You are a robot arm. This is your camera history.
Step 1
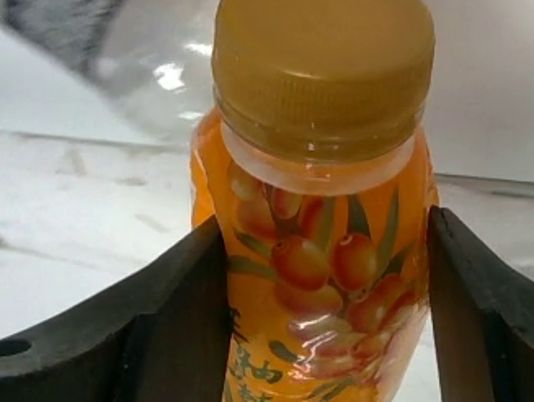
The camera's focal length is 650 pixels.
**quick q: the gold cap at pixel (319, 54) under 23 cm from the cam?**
Yes

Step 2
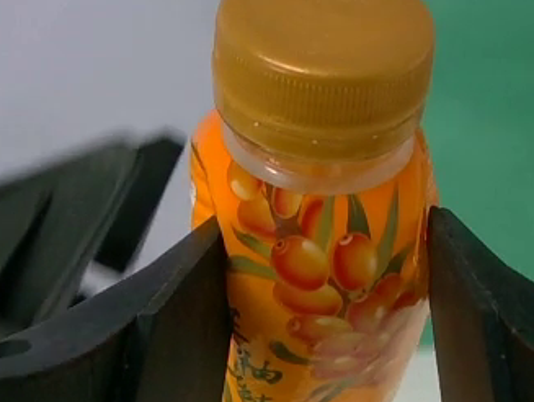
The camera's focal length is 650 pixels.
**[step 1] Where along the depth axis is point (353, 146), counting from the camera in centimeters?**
10.9 cm

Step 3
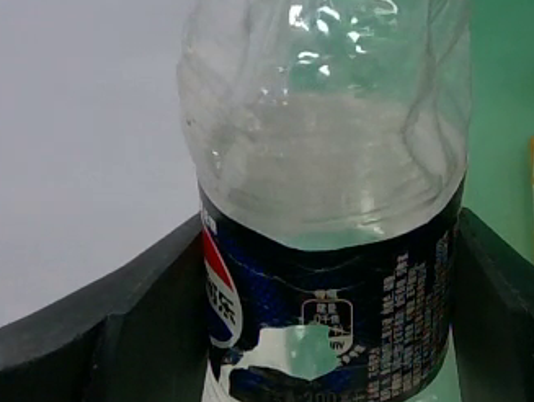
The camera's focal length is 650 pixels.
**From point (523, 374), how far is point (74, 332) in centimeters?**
5.6 cm

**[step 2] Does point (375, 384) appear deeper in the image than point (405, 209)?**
Yes

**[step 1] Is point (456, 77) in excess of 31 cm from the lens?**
No

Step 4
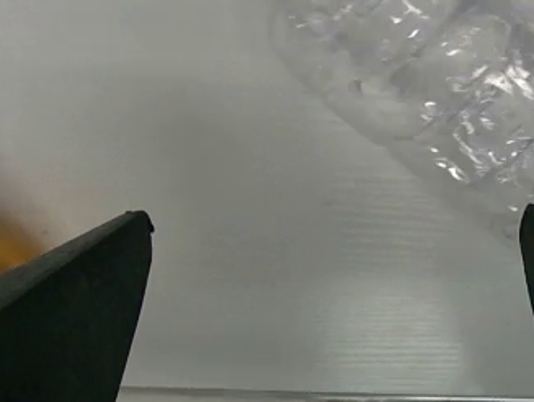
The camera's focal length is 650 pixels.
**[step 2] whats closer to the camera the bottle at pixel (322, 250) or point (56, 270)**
The bottle at pixel (322, 250)

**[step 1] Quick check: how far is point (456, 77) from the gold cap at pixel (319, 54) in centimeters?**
12.9 cm

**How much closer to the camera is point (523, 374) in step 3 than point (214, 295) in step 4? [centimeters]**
22.7 cm

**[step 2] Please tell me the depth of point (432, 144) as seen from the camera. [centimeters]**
46.0 cm

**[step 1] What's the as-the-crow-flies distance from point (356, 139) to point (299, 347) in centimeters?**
5.0 cm

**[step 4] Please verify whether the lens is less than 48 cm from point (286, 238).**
Yes

